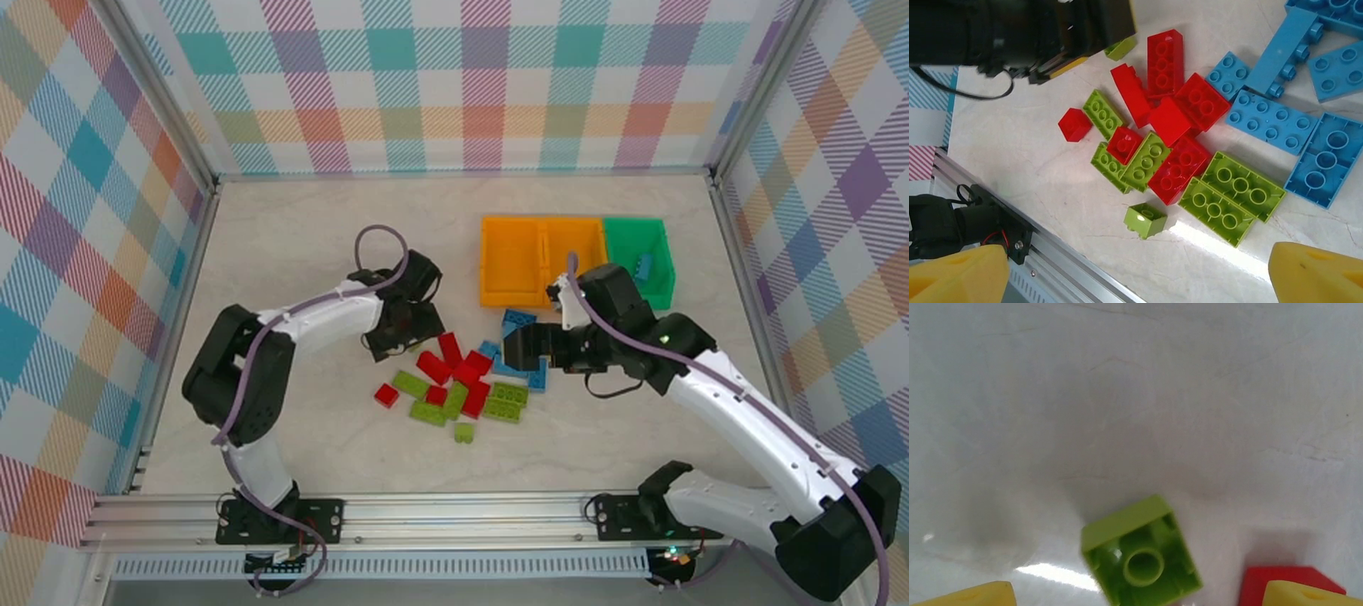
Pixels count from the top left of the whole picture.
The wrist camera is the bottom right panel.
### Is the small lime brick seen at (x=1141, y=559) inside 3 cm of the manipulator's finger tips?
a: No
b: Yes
b

